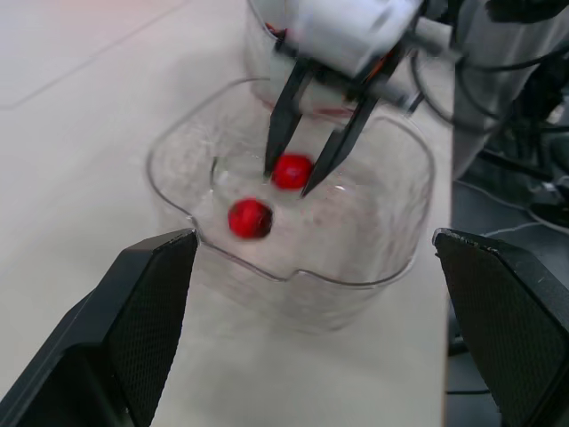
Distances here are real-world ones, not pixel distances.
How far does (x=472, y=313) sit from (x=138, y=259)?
0.251 ft

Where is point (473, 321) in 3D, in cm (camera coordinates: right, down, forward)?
(4.4, 2.5, 8.1)

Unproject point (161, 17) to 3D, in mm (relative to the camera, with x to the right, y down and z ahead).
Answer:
(-174, -280, 484)

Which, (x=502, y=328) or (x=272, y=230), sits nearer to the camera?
(x=502, y=328)

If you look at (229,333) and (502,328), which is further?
(229,333)

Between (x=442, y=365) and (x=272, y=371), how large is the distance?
4.43 inches

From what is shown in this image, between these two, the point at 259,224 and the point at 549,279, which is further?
the point at 259,224

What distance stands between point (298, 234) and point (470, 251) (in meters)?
0.199

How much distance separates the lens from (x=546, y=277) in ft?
0.219

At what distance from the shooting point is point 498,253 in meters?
0.074

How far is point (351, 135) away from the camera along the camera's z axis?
0.247 metres

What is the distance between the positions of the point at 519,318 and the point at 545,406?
0.015 m

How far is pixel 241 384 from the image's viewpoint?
194mm

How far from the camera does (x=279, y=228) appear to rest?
0.918 feet

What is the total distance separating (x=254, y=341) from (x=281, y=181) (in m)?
0.131

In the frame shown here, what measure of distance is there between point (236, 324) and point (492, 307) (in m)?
0.171

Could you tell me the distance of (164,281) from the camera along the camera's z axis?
0.075 m

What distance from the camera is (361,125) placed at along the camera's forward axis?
23.9 cm

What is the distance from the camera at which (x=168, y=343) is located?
0.253 feet

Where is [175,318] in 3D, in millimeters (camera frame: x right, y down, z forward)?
(-26, 24, 82)

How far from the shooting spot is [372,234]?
28.9 cm
